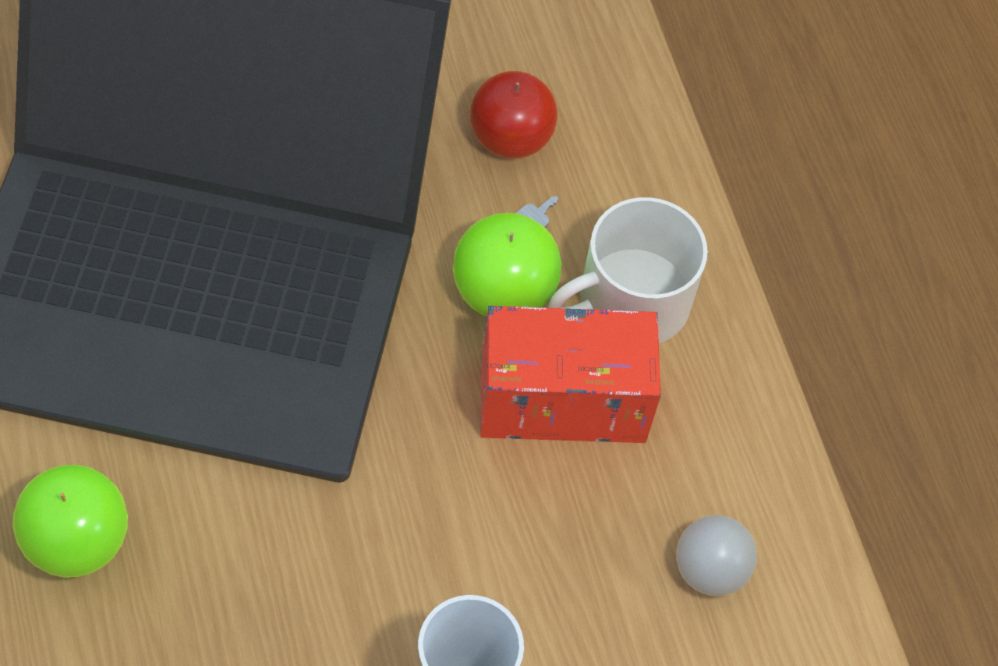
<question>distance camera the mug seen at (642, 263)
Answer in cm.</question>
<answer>152 centimeters</answer>
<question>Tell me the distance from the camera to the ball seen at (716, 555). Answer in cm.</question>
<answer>135 centimeters</answer>
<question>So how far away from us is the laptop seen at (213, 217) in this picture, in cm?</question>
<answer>150 centimeters</answer>
